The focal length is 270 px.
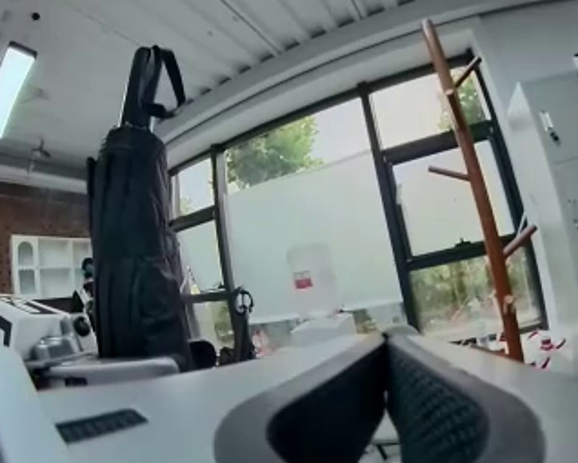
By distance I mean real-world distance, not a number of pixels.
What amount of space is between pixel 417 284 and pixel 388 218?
53.5 cm

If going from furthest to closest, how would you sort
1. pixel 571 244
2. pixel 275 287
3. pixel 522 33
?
pixel 275 287 → pixel 522 33 → pixel 571 244

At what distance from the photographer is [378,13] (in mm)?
1605

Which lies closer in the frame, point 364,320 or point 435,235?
point 435,235

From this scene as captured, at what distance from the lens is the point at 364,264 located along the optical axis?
205.1 cm

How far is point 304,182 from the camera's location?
234.1 centimetres

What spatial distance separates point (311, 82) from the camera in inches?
79.91

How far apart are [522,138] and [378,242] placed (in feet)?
4.062

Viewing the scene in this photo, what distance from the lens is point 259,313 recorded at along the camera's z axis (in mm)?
2615

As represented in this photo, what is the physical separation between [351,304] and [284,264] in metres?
0.676

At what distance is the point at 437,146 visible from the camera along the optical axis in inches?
66.58

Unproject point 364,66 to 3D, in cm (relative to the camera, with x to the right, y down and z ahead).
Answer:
(50.8, -127.6, 183.2)

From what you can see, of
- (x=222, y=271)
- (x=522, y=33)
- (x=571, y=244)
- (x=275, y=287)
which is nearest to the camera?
(x=571, y=244)

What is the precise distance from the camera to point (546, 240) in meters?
1.027

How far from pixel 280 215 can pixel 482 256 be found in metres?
1.680

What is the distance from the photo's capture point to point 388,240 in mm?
1946

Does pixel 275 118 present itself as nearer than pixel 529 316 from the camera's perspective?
No

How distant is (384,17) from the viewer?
5.192 feet

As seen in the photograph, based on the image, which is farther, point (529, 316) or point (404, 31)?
point (404, 31)

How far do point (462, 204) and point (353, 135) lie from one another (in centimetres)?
105.6

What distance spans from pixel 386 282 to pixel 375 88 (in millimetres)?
1601

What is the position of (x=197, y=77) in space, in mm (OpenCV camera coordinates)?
(-896, -1326, 2335)

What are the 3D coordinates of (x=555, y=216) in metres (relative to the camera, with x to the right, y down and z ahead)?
(1.168, -0.030, 0.843)
